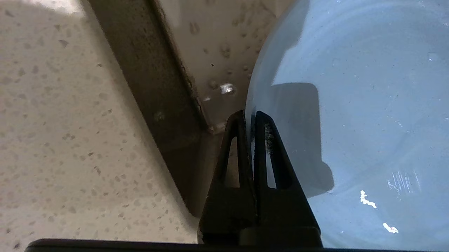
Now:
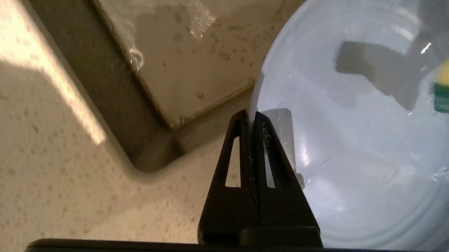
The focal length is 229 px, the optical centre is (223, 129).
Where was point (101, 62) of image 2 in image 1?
[156, 72]
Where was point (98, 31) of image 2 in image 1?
[153, 28]
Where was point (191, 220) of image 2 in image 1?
out of view
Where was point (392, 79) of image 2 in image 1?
out of view
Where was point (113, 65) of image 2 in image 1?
[165, 70]
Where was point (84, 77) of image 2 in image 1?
[146, 108]
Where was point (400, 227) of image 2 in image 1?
out of view
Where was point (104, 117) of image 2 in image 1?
[163, 157]
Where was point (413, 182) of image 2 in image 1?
out of view
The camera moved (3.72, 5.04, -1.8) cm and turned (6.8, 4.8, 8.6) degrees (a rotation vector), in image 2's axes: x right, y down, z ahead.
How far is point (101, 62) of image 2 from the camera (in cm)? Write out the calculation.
In image 1: (156, 72)
Lens distortion: small
With the camera's turn undone = (156, 72) rotated by (-6.8, -4.8, -8.6) degrees = (130, 111)
Shift in y = 111 - 62 = 49 px
Pixels from centre = 111 - 129 = -18 px
Depth = (focal length * move down - pixels from centre * move ahead) / shift = (229 * 5.04 - (-18) * (-1.8)) / 49 = (1154.16 - 32.4) / 49 = 1121.76 / 49 = 22.9 cm
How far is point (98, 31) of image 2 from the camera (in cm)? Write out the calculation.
In image 1: (153, 28)
Lens distortion: small
With the camera's turn undone = (153, 28) rotated by (-6.8, -4.8, -8.6) degrees = (123, 69)
Shift in y = 69 - 31 = 38 px
Pixels from centre = 69 - 129 = -60 px
Depth = (focal length * move down - pixels from centre * move ahead) / shift = (229 * 5.04 - (-60) * (-1.8)) / 38 = (1154.16 - 108) / 38 = 1046.16 / 38 = 27.5 cm
